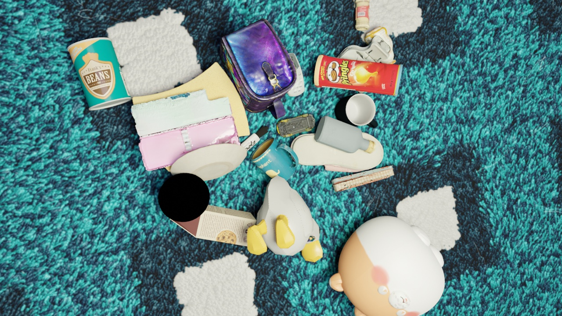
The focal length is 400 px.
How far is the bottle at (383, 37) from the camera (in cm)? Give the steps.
Edges: (374, 28), (392, 63)
Actual size ~ 11.0 cm
Size in pixels = sqrt((392 - 374)**2 + (63 - 28)**2) = 39 px
Depth = focal length * actual size / size in pixels = 400 * 11.0 / 39 = 112.8 cm
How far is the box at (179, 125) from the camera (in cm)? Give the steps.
Edges: (139, 144), (234, 121)
Actual size ~ 23.1 cm
Size in pixels = sqrt((234 - 139)**2 + (144 - 121)**2) = 98 px
Depth = focal length * actual size / size in pixels = 400 * 23.1 / 98 = 94.3 cm
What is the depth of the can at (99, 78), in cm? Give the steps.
Edges: (87, 39), (111, 106)
Actual size ~ 16.9 cm
Size in pixels = sqrt((111 - 87)**2 + (106 - 39)**2) = 71 px
Depth = focal length * actual size / size in pixels = 400 * 16.9 / 71 = 95.2 cm
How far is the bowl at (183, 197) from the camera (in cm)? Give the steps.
Edges: (157, 197), (209, 197)
Actual size ~ 12.2 cm
Size in pixels = 209 - 157 = 52 px
Depth = focal length * actual size / size in pixels = 400 * 12.2 / 52 = 93.8 cm
